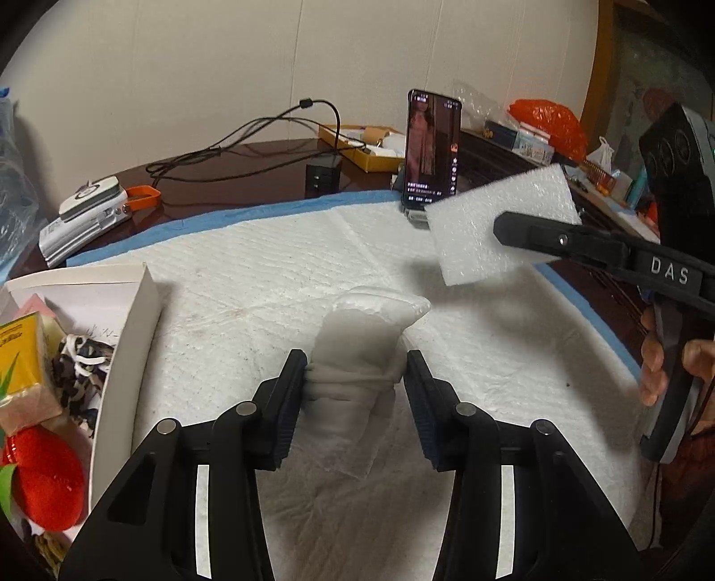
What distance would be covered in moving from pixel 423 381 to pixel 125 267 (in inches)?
8.50

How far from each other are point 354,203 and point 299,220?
8.3 cm

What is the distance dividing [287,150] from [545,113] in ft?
3.069

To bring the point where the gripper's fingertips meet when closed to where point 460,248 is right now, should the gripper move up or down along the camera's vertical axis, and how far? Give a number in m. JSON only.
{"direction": "up", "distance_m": 0.061}

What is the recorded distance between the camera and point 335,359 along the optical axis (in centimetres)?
10.1

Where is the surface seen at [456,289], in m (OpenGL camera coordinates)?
(0.095, 0.003, -0.242)

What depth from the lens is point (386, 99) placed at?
62.2 cm

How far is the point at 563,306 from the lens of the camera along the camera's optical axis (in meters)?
0.249

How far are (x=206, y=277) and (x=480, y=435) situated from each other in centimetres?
22.9

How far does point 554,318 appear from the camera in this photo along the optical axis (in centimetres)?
23.1

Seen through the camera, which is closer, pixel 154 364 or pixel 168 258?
pixel 154 364

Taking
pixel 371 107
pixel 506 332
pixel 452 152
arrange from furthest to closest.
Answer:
1. pixel 371 107
2. pixel 452 152
3. pixel 506 332

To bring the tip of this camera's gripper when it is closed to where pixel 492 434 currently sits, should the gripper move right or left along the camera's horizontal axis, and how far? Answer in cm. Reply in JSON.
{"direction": "right", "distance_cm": 3.9}

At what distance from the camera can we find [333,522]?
101 millimetres

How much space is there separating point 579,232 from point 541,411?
5.29 inches

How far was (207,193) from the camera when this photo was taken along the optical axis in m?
0.332

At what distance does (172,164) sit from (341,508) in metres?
0.619

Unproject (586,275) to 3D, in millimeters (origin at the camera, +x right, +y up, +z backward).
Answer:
(360, 26, -313)

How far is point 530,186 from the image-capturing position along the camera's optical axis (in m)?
0.123

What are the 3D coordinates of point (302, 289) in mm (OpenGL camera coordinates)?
(-41, 3, -218)

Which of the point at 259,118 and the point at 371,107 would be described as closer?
the point at 259,118

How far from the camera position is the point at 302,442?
0.350 feet

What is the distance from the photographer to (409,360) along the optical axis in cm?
10.9

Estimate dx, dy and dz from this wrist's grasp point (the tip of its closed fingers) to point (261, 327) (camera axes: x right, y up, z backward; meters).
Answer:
(-0.065, 0.010, -0.055)

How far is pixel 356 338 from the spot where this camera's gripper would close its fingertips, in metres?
0.033

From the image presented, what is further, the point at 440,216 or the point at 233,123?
the point at 233,123

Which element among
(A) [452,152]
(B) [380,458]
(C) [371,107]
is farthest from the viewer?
(C) [371,107]
